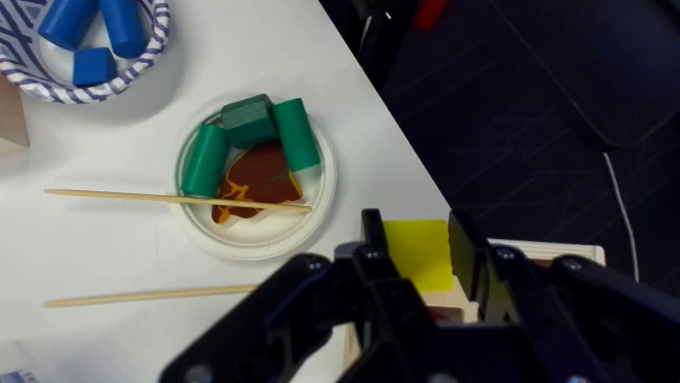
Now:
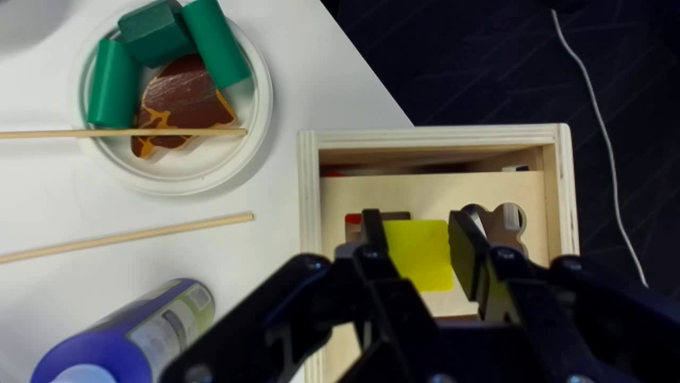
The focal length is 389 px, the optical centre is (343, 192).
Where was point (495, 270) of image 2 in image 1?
on the gripper
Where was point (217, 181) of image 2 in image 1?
[280, 250]
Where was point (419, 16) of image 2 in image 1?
[451, 96]
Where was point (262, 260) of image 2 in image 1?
hidden
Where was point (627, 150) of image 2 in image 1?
[650, 239]
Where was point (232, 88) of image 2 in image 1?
[303, 171]
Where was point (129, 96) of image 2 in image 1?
[217, 171]
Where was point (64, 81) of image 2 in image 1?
[162, 152]
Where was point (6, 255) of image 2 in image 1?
[89, 298]
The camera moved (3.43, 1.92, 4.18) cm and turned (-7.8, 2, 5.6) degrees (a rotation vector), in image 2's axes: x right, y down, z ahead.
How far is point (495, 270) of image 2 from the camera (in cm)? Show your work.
Same point in image 1: it moves with the camera, so can't triangulate
Estimated depth ≈ 11.7 cm
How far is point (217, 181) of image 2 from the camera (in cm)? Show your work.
Same point in image 1: (280, 250)
Lens distortion: small
Without the rotation = (280, 250) rotated by (7.8, -2, -5.6) degrees = (270, 203)
Shift in x = 270 - 217 = 53 px
Pixels from centre = 270 - 343 = -73 px
Depth = (focal length * move right - pixels from centre * move ahead) / shift = (389 * 3.43 - (-73) * 4.18) / 53 = (1334.27 - (-305.14)) / 53 = 1639.41 / 53 = 30.9 cm
